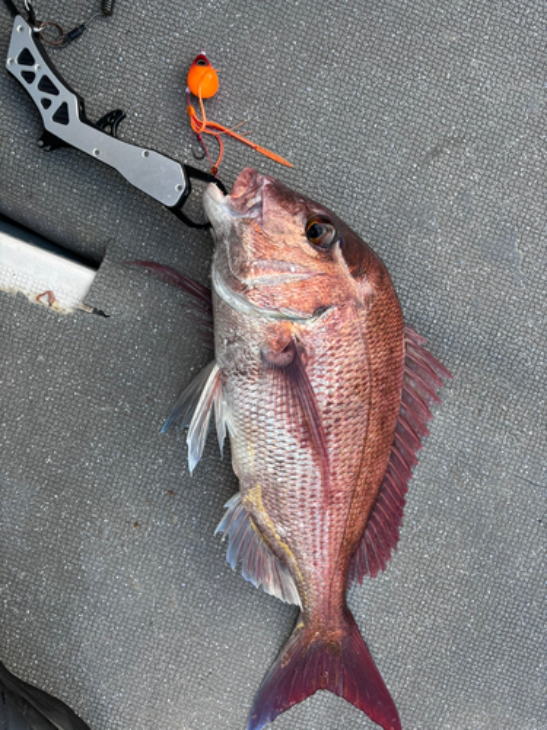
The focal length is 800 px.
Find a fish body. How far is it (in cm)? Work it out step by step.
Location: (337, 377)
Edge pixels: (272, 180), (337, 640)
Apparent size = sqrt((337 - 272)^2 + (640 - 180)^2) = 465 px
Physical size ≈ 32.4 cm
Depth = focal length * physical size / apparent size = 800 * 32.4 / 465 = 55.7 cm
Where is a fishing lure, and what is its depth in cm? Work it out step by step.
Location: (204, 126)
Edge pixels: (188, 70), (288, 167)
Apparent size = sqrt((288 - 188)^2 + (167 - 70)^2) = 139 px
Physical size ≈ 10.5 cm
Depth = focal length * physical size / apparent size = 800 * 10.5 / 139 = 60.4 cm
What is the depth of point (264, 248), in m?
0.535
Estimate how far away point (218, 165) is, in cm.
63.2
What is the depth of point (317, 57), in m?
0.636
